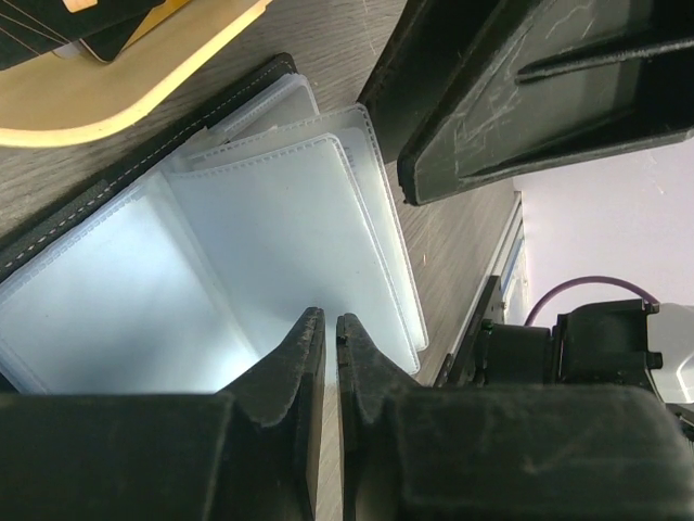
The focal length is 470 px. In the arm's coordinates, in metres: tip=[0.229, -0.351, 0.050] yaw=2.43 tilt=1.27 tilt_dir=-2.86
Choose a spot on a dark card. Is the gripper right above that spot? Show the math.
Dark card: pixel (12, 29)
Where the gripper would land: (328, 319)
Gap right in the image: about -0.083 m
Gap up in the image: about 0.060 m
Image right, in the arm's axes = (cos(yaw), sin(yaw)) = (cos(2.43), sin(2.43)) = (-0.757, 0.653)
Image up, in the arm's axes = (-sin(yaw), cos(yaw)) = (-0.653, -0.757)
Move = gap right * image right + gap up * image up = -0.083 * (-0.757, 0.653) + 0.060 * (-0.653, -0.757) = (0.024, -0.100) m
Target = tip + move = (0.229, -0.351) + (0.024, -0.100) = (0.253, -0.451) m
Length of the move = sqrt(0.024^2 + (-0.100)^2) = 0.103 m
Lined up (within 0.02 m)? 0.103 >= 0.02, so no
